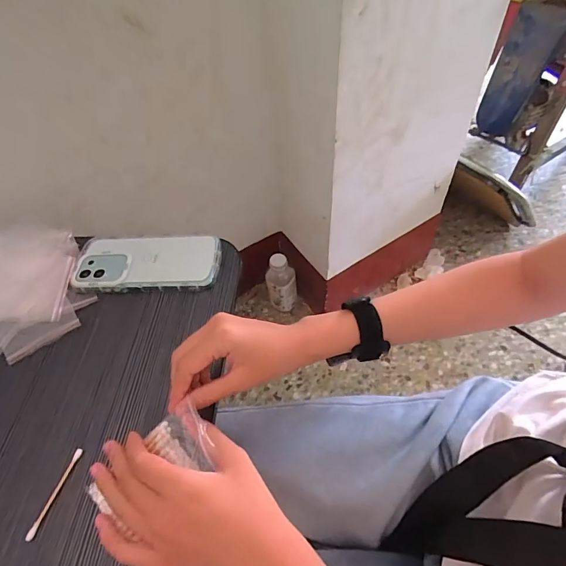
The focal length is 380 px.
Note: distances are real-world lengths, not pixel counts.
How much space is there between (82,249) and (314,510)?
38.8cm

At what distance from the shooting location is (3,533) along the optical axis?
31.0cm

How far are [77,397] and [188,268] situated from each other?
0.565ft

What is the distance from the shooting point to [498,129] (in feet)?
3.467

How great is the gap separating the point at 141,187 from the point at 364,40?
42.0cm

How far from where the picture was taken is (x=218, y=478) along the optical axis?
0.267 m

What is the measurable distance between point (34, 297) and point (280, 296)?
0.558 meters

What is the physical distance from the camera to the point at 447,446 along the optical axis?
362 mm

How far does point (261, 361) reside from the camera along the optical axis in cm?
31.7

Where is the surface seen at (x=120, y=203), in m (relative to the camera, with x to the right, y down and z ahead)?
(-0.282, -0.138, 0.666)

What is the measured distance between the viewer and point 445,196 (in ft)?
2.842

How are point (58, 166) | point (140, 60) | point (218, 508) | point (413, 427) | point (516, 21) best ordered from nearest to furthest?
point (218, 508) < point (413, 427) < point (140, 60) < point (58, 166) < point (516, 21)

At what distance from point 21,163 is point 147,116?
19.1 cm

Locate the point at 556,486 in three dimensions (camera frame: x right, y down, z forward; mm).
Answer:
(208, 154, 291)

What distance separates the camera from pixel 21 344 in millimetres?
398

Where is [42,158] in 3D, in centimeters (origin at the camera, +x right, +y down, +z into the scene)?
(-35.1, -18.2, 56.0)

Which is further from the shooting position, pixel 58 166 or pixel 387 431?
pixel 58 166

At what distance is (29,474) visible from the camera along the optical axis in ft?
1.105

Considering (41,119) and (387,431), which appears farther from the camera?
(41,119)

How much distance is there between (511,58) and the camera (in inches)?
37.02

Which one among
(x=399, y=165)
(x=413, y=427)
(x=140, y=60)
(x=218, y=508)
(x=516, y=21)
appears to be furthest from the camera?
(x=516, y=21)

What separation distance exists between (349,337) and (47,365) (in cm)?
31.2

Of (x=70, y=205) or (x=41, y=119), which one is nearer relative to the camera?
(x=41, y=119)
